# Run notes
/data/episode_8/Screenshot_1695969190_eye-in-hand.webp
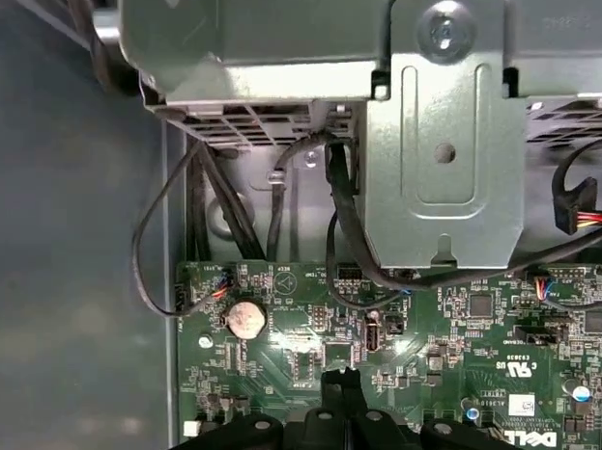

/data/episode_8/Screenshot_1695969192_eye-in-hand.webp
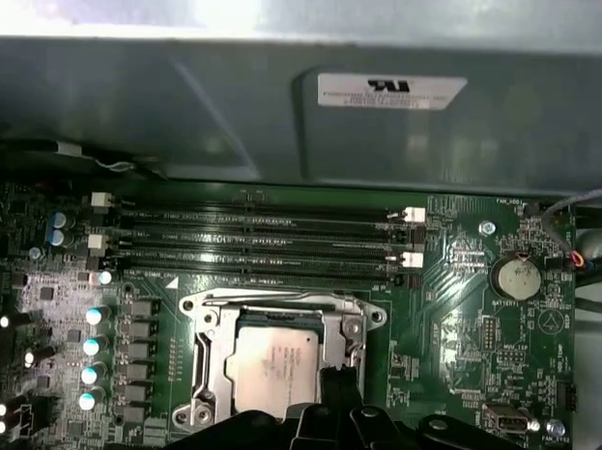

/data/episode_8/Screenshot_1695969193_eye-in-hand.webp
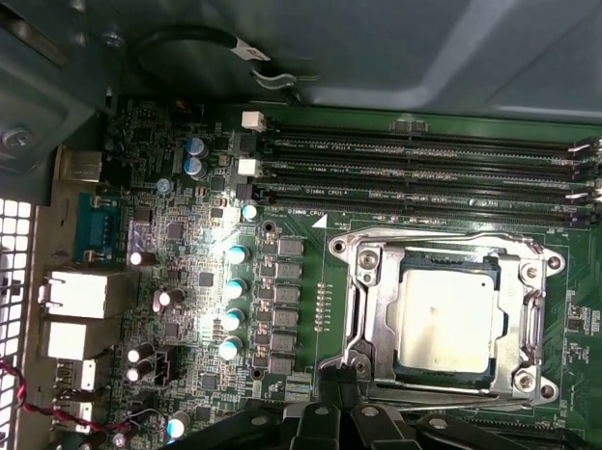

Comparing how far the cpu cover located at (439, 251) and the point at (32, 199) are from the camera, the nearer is the point at (32, 199).
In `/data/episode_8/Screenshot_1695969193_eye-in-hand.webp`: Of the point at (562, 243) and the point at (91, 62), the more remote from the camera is the point at (562, 243).
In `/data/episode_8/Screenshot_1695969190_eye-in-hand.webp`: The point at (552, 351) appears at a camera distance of 7.8 inches.
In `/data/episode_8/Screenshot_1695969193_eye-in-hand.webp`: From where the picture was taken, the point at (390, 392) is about 6.5 inches away.
